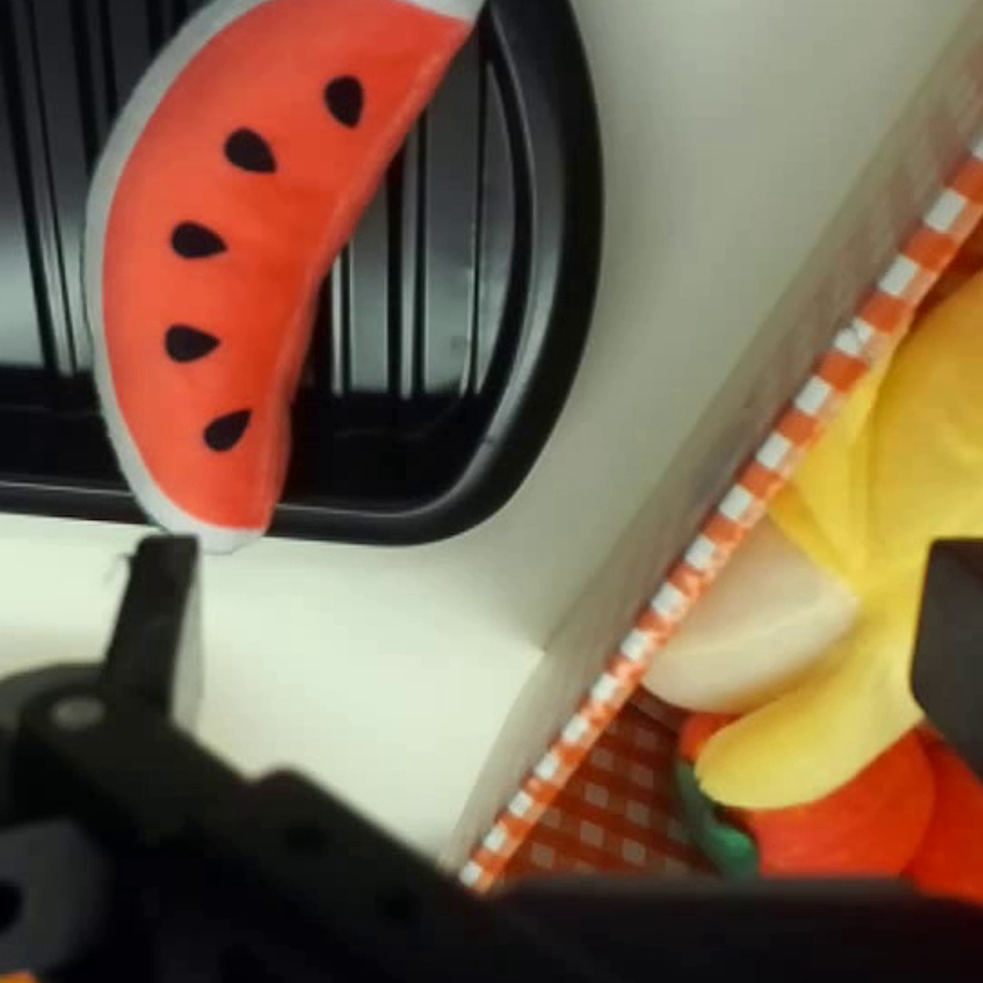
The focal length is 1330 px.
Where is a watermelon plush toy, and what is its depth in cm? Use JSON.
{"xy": [285, 87], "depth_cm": 23.9}
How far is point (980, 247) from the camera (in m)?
0.255
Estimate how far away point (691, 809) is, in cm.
29.9
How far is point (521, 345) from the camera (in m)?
0.281
